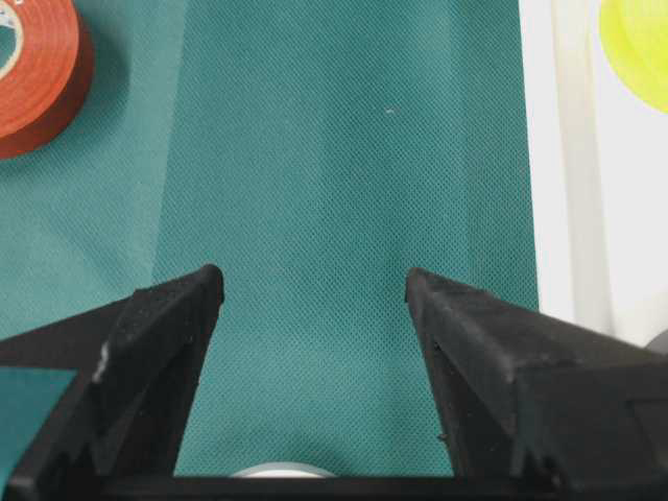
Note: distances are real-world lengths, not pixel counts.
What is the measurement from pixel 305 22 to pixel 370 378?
0.453 ft

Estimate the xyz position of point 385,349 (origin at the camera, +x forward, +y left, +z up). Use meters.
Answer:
(0.244, -0.020, -0.032)

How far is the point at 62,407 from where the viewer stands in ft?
0.26

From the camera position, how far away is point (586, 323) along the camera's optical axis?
9.72 inches

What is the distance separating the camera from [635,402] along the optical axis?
0.08 metres

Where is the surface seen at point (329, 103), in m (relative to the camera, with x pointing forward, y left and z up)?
(0.258, 0.000, 0.059)

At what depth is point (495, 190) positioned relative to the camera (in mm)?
254

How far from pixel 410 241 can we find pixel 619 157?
85mm

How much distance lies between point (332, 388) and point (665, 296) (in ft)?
0.41

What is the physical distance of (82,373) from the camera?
0.284ft

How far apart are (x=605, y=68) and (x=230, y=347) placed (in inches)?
6.97

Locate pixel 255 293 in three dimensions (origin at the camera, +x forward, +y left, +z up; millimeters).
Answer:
(245, 27, -12)

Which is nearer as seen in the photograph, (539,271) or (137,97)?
(539,271)

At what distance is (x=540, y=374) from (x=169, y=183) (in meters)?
0.19

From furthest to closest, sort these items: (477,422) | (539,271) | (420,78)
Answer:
(420,78) > (539,271) > (477,422)

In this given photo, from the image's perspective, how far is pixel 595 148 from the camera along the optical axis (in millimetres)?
255

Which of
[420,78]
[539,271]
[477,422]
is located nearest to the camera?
[477,422]

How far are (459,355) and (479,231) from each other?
14.0cm

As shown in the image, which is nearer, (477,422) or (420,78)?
(477,422)

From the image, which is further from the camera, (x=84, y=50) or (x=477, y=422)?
(x=84, y=50)

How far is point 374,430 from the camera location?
239mm

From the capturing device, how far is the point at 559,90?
0.847 feet

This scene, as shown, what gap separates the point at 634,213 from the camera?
9.91 inches
